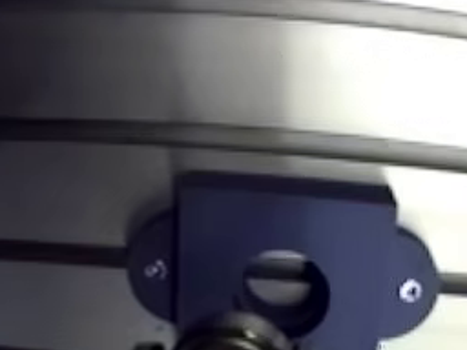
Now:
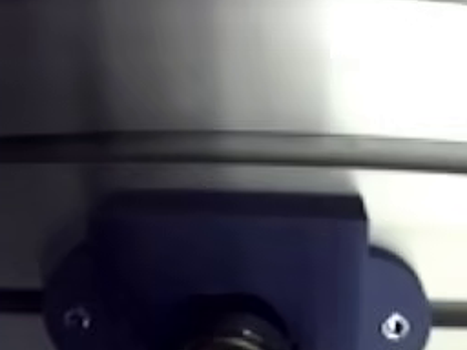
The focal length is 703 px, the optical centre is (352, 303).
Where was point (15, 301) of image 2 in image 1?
[97, 257]
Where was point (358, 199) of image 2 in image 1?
[387, 189]
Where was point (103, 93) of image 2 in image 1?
[189, 93]
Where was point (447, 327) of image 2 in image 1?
[451, 294]
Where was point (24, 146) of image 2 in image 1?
[117, 130]
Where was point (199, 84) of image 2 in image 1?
[268, 91]
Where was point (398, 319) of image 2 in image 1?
[413, 285]
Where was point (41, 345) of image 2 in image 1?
[116, 294]
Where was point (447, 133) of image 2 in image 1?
[460, 141]
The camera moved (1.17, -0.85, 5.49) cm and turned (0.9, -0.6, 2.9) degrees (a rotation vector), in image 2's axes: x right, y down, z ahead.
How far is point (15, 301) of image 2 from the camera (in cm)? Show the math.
Match in image 1: (97, 257)
Lens distortion: too large to triangulate
Estimated depth ≈ 21.3 cm
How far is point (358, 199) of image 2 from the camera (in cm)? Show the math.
Match in image 1: (387, 189)
Lens distortion: small
Corrected for the turn = (387, 189) rotated by (-0.9, 0.6, -2.9) degrees = (389, 198)
Disparity in x = 389 − 358 = 31 px
Pixels from centre = 389 − 352 = 37 px
Depth = (focal length × move right − pixels from centre × move ahead) ÷ disparity = (703 × 1.17 − 37 × 5.49) ÷ 31 = (822.51 − 203.13) ÷ 31 = 619.38 ÷ 31 = 20.0 cm
